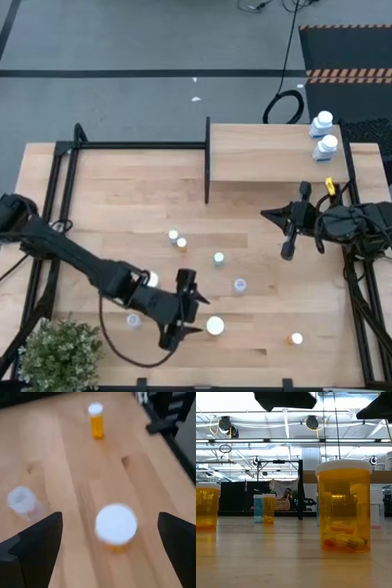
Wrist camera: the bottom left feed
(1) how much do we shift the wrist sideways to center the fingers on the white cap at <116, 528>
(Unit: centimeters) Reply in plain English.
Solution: Relative to the jaws, the side-to-side position of the white cap at <116, 528> is 1.4 cm to the right.
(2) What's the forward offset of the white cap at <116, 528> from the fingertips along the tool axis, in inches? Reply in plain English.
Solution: The approach depth from the fingertips to the white cap at <116, 528> is about 2.5 in.
